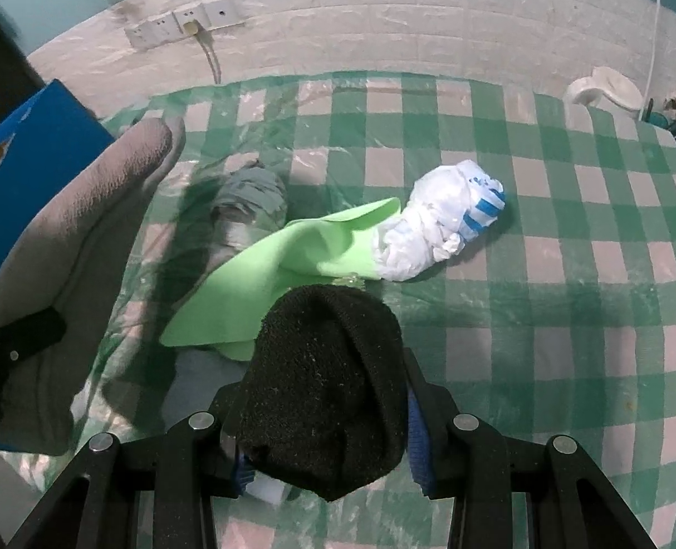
For the log: distance between point (297,367) and point (322,224) (inches)? No need to be exact. Just the number.
Answer:
6
Estimate depth: point (376,331). Give it in inches. No need to be exact. Just the number.
Answer:
4
How far off is point (297,367) from whoever took this picture (inches)? No need to be exact. Just the number.
Answer:
3
Which of point (322,224) and point (186,346) is the camera farther from?
Answer:
point (322,224)
I'm wondering how far point (477,364) is from point (125,349). Give it in inches. No need to be exact. Just the number.
Answer:
10
Let me know whether point (125,349) is farther from the camera than 4 in.
Answer:
yes
Depth reading at point (167,503) (inches)? No need to be exact. Just the number.
Answer:
2
I'd like the distance from the camera to point (477,364). Give it in inches. No need to be exact. Just the number.
Answer:
8
